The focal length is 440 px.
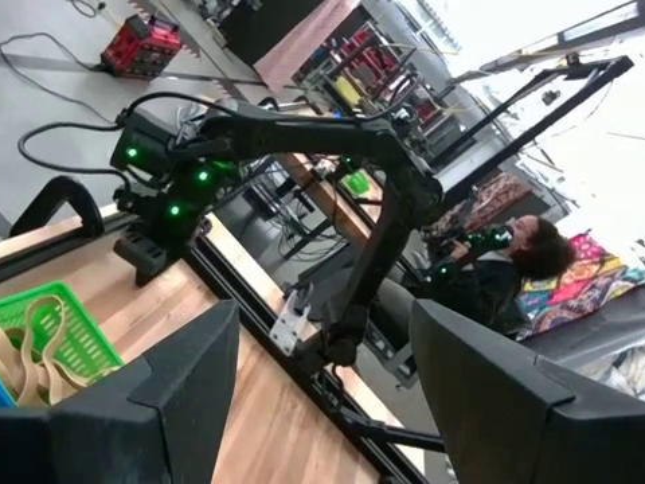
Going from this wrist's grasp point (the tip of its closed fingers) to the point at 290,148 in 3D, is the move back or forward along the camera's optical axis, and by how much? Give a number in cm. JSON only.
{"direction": "forward", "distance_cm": 40.3}

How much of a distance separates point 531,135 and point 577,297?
2711 millimetres

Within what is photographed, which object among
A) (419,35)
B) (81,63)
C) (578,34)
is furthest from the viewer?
(419,35)

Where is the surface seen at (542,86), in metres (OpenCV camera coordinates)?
(1.094, -0.777, 2.256)

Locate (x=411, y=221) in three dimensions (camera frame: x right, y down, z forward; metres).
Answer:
(0.117, -0.028, 0.590)

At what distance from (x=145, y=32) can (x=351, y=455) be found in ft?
9.89

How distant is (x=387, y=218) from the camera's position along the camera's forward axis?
61.5cm

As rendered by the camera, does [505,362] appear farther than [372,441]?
No

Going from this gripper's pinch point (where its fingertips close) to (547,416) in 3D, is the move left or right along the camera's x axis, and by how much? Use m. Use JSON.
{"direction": "right", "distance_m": 0.029}

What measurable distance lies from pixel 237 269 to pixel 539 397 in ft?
2.51

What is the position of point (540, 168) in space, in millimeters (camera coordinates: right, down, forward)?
(2539, -855, 5268)

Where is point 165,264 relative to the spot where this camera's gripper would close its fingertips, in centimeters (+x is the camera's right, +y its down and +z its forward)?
(-20.0, 0.8, 42.6)

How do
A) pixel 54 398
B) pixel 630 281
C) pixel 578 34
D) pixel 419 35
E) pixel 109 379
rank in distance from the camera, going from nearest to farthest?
1. pixel 109 379
2. pixel 54 398
3. pixel 578 34
4. pixel 630 281
5. pixel 419 35

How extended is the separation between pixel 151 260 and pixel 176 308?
0.487ft

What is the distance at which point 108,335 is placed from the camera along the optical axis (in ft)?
1.65

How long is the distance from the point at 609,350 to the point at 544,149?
2840 mm

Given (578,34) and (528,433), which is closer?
(528,433)

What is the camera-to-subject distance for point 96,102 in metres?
2.50

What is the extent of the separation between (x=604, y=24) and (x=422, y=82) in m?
2.39

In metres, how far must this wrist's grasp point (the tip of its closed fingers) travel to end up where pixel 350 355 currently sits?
0.64

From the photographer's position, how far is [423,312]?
101mm

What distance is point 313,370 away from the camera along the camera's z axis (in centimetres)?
74.1

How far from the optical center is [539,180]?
525.0cm

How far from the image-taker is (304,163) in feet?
5.72

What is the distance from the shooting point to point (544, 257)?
206.9 cm

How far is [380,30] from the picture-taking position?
4931 millimetres

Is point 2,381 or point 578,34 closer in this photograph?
point 2,381
